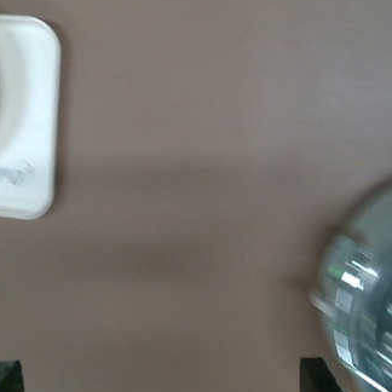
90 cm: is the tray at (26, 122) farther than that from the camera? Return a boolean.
False
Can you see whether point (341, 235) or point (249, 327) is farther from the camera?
point (249, 327)
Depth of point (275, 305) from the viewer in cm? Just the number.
51.2
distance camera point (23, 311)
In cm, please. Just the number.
56.3
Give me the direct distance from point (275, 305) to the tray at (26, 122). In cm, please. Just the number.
34.4
